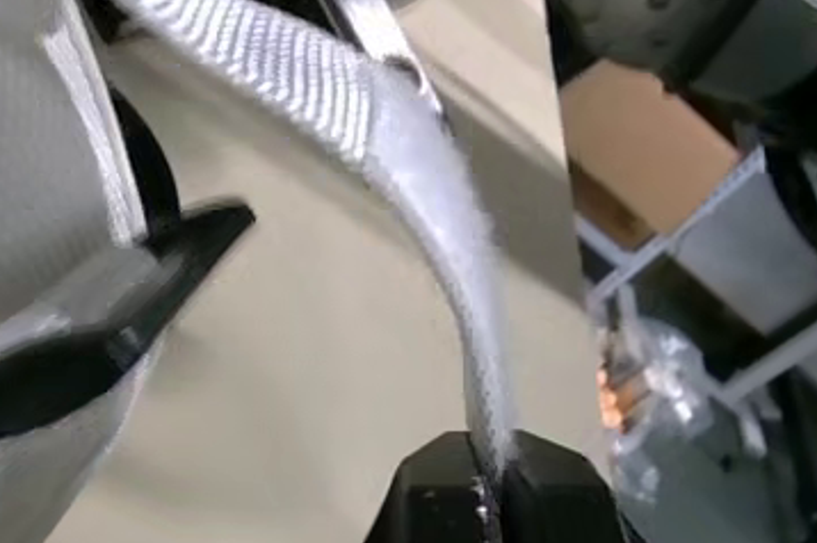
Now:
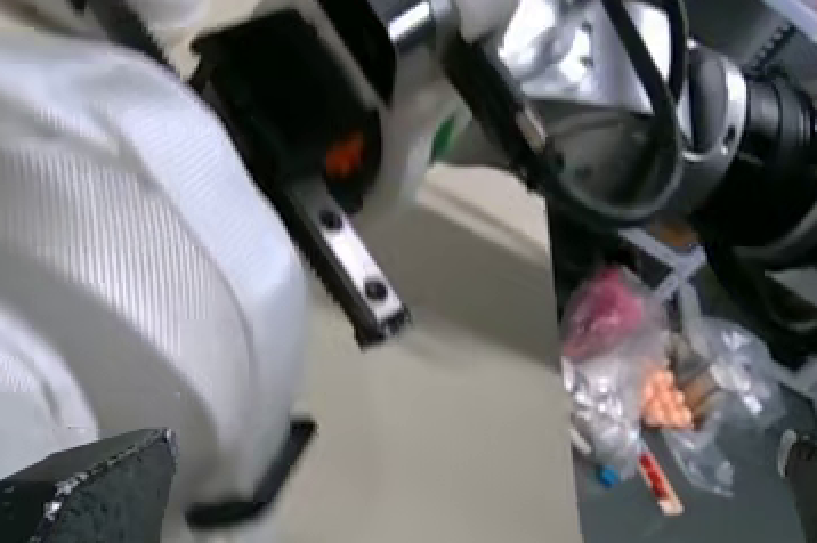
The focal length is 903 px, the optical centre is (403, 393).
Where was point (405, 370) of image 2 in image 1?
[383, 267]
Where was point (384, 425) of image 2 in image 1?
[351, 337]
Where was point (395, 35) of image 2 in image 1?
out of view
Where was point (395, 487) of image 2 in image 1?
[365, 430]
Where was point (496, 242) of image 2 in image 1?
[501, 137]
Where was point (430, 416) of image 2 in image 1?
[416, 335]
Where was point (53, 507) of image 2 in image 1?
on the gripper
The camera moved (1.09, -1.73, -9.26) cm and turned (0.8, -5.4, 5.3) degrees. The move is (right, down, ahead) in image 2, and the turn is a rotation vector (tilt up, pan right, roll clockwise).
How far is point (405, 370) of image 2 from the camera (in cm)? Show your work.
In image 1: (383, 267)
Lens distortion: small
Without the rotation = (383, 267) rotated by (-0.8, 5.4, -5.3) degrees = (457, 278)
Disparity in y = 278 − 370 = -92 px
Pixels from centre = 278 − 393 = -115 px
Depth = (focal length × move down − pixels from centre × move ahead) ÷ disparity = (903 × (-1.73) − (-115) × (-9.26)) ÷ (-92) = (-1562.19 − 1064.9) ÷ (-92) = -2627.09 ÷ (-92) = 28.6 cm
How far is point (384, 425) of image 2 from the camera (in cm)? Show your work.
In image 1: (351, 337)
Lens distortion: small
Without the rotation = (351, 337) rotated by (-0.8, 5.4, -5.3) degrees = (432, 351)
Disparity in y = 351 − 425 = -74 px
Pixels from centre = 351 − 393 = -42 px
Depth = (focal length × move down − pixels from centre × move ahead) ÷ disparity = (903 × (-1.73) − (-42) × (-9.26)) ÷ (-74) = (-1562.19 − 388.92) ÷ (-74) = -1951.11 ÷ (-74) = 26.4 cm
